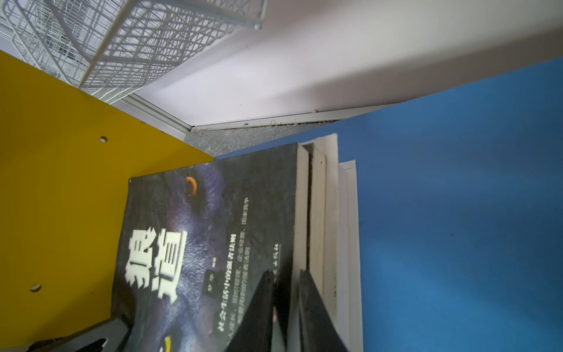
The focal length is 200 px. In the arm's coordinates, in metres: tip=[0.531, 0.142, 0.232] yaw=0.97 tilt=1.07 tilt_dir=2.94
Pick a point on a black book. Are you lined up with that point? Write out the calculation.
Black book: at (213, 228)
Spot straight below the gripper: (338, 280)
Offset right in the image ≈ -0.053 m
Offset up in the image ≈ 0.029 m
Image right, in the arm's axes = (cos(yaw), sin(yaw)) = (cos(0.97), sin(0.97)) = (0.565, 0.825)
Image up, in the arm's axes = (-sin(yaw), cos(yaw)) = (-0.825, 0.565)
Move = offset right × image right + offset up × image up = -0.053 × (0.565, 0.825) + 0.029 × (-0.825, 0.565) = (-0.054, -0.027) m
New position = tip + move = (0.531, 0.142) + (-0.054, -0.027) = (0.477, 0.115) m
Length of the move = √((-0.054)² + (-0.027)²) = 0.060 m
Lined up (within 0.02 m)? 0.060 ≥ 0.02, so no
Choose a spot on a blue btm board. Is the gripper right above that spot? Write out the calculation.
Blue btm board: at (456, 198)
Spot straight below the gripper: (338, 280)
Offset right in the image ≈ 0.083 m
Offset up in the image ≈ 0.043 m
Image right, in the arm's axes = (cos(yaw), sin(yaw)) = (cos(0.97), sin(0.97)) = (0.565, 0.825)
Image up, in the arm's axes = (-sin(yaw), cos(yaw)) = (-0.825, 0.565)
Move = offset right × image right + offset up × image up = 0.083 × (0.565, 0.825) + 0.043 × (-0.825, 0.565) = (0.011, 0.093) m
New position = tip + move = (0.531, 0.142) + (0.011, 0.093) = (0.542, 0.235) m
Length of the move = √(0.011² + 0.093²) = 0.094 m
Lined up (within 0.02 m)? 0.094 ≥ 0.02, so no
